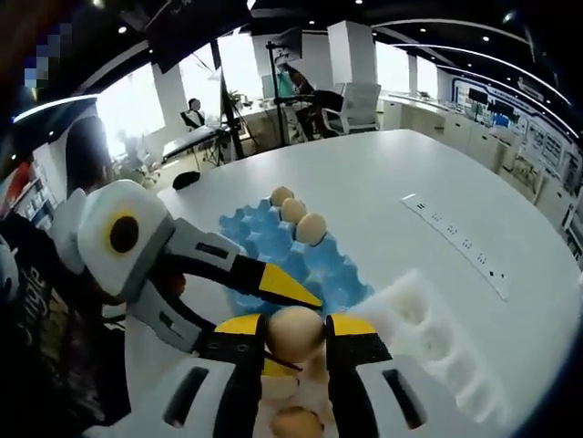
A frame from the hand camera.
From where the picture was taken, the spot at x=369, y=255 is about 0.263 meters away.
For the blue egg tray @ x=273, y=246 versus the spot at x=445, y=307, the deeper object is the blue egg tray @ x=273, y=246.
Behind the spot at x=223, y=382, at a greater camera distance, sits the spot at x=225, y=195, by 0.401 meters.
